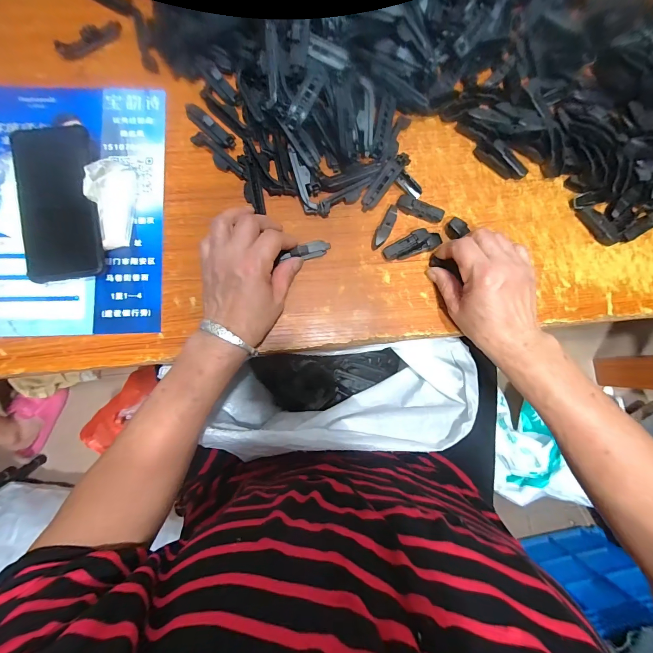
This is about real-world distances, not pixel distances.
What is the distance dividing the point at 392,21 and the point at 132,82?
0.304 metres

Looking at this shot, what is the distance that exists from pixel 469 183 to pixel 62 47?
49.5cm

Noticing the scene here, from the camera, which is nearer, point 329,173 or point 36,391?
point 329,173

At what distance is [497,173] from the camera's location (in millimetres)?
392

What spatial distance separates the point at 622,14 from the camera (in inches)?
15.37

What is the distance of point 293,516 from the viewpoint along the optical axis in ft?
0.793

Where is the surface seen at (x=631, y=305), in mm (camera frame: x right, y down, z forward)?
(351, -24, 378)

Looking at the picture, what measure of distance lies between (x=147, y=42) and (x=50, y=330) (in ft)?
1.143

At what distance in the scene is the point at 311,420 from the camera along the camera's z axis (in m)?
0.409

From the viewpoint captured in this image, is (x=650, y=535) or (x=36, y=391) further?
(x=36, y=391)

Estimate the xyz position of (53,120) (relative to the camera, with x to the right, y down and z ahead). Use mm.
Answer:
(-312, -235, 374)

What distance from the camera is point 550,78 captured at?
1.296 ft

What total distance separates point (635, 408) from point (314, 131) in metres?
1.200

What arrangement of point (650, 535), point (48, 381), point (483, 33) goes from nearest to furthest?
1. point (650, 535)
2. point (483, 33)
3. point (48, 381)

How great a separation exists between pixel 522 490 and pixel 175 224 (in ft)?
3.077

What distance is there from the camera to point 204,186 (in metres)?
0.380

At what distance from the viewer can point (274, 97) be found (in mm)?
344

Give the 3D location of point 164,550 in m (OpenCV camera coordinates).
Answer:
(-0.128, 0.177, 0.259)

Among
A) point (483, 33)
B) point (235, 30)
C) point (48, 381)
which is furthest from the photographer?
point (48, 381)

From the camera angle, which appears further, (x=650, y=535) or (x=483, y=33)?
(x=483, y=33)

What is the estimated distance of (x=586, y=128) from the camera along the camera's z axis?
1.252 feet

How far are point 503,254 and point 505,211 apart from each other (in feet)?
0.387

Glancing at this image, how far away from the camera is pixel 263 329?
31.9 centimetres
